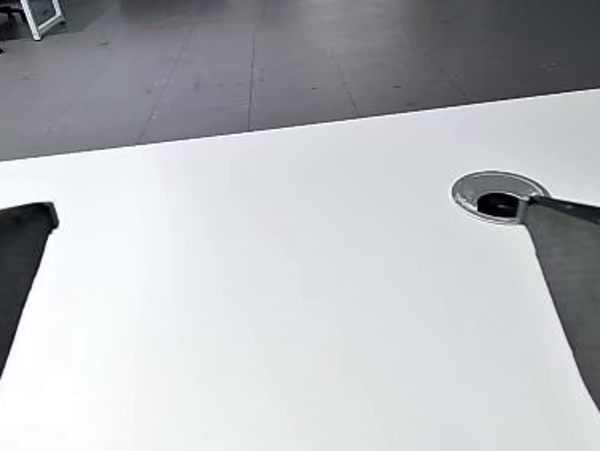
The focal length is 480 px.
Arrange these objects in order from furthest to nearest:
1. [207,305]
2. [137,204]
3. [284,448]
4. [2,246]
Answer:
[137,204] > [207,305] > [284,448] > [2,246]

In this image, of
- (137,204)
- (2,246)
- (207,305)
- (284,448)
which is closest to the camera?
(2,246)

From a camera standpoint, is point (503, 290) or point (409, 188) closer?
point (503, 290)

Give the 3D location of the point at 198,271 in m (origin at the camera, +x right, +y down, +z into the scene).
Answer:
(-0.067, 0.030, 0.324)

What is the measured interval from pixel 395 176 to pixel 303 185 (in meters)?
0.077

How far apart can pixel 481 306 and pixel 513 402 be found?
6.0 centimetres

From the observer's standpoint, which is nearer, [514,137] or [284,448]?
[284,448]

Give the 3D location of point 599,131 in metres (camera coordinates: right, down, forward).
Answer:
(0.261, -0.082, 0.405)

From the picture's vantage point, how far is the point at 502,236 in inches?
12.14

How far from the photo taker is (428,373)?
0.756ft

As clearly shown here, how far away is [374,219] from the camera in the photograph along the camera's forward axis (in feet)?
1.135

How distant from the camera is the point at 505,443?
198 mm

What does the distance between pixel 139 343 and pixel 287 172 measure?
0.645 ft

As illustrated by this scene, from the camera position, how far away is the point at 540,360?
0.746 feet

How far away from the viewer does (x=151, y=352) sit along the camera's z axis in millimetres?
269

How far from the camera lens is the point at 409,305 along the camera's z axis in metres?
0.270

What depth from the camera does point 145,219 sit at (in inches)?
15.26

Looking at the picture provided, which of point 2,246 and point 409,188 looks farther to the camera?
point 409,188

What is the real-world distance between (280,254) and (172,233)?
0.092m

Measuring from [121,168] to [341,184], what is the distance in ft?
0.717

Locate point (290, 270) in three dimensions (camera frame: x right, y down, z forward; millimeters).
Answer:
(-6, 28, 310)

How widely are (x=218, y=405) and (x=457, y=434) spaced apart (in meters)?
0.109

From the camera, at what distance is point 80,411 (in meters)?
0.245
